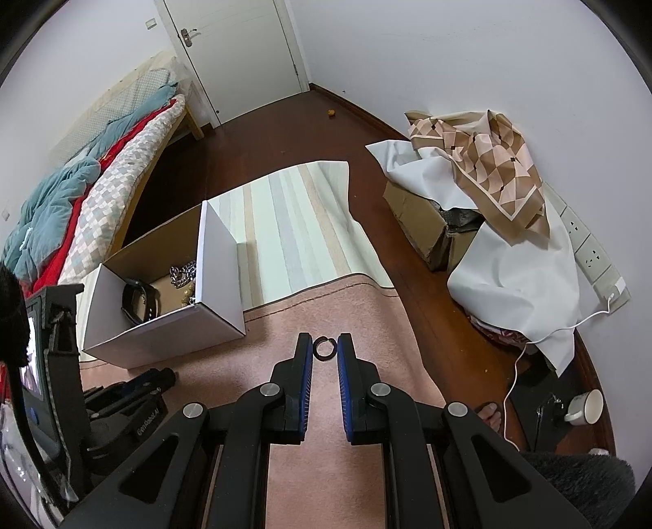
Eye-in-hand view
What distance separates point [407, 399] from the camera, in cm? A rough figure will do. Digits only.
7
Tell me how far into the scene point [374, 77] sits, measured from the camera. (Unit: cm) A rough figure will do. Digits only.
89
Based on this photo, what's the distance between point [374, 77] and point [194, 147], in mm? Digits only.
1517
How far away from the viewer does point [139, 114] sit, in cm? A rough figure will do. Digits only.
109
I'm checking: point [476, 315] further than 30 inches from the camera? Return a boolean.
False
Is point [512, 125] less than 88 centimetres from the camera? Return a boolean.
True
